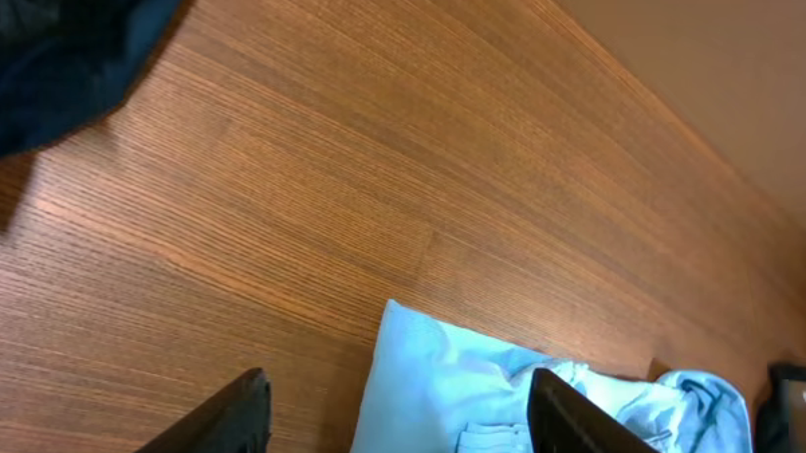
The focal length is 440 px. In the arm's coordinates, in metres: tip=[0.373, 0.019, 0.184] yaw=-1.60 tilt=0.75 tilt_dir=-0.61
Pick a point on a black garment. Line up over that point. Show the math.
Black garment: at (63, 44)
Where the gripper would land: (253, 329)
Gap right in the image: about -0.106 m
Gap up in the image: about 0.145 m
Image right, in the arm's axes = (cos(yaw), sin(yaw)) = (cos(-1.60), sin(-1.60)) = (-0.029, -1.000)
Image up, in the arm's axes = (-sin(yaw), cos(yaw)) = (1.000, -0.029)
Move = gap right * image right + gap up * image up = -0.106 * (-0.029, -1.000) + 0.145 * (1.000, -0.029) = (0.148, 0.102) m
Target = tip + move = (0.373, 0.019) + (0.148, 0.102) = (0.521, 0.121) m
Distance to move = sqrt(0.148^2 + 0.102^2) = 0.180 m
Lined up already (within 0.02 m)? 0.180 >= 0.02, so no
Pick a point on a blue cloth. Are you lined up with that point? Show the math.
Blue cloth: at (448, 383)
Where the gripper would land: (253, 329)
Gap right in the image: about 0.123 m
Gap up in the image: about -0.035 m
Image right, in the arm's axes = (cos(yaw), sin(yaw)) = (cos(-1.60), sin(-1.60)) = (-0.029, -1.000)
Image up, in the arm's axes = (-sin(yaw), cos(yaw)) = (1.000, -0.029)
Move = gap right * image right + gap up * image up = 0.123 * (-0.029, -1.000) + (-0.035) * (1.000, -0.029) = (-0.039, -0.122) m
Target = tip + move = (0.373, 0.019) + (-0.039, -0.122) = (0.334, -0.103) m
Distance to move = sqrt((-0.039)^2 + (-0.122)^2) = 0.128 m
Lined up (within 0.02 m)? 0.128 >= 0.02, so no
